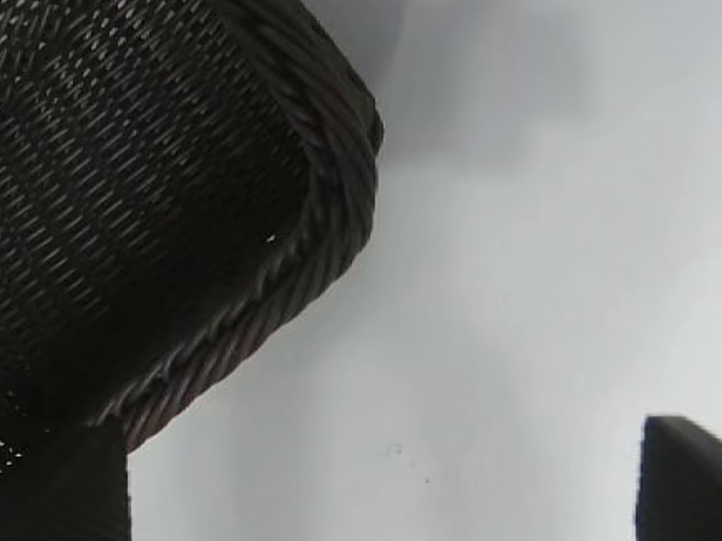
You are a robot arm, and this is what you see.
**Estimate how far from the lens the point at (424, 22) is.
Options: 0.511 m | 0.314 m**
0.314 m

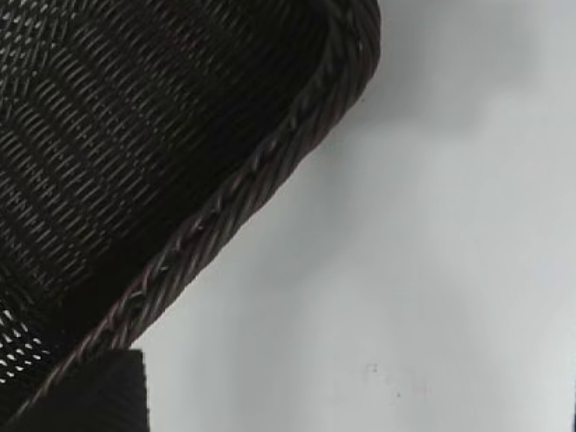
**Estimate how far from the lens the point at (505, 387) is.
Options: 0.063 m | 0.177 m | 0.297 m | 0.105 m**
0.297 m

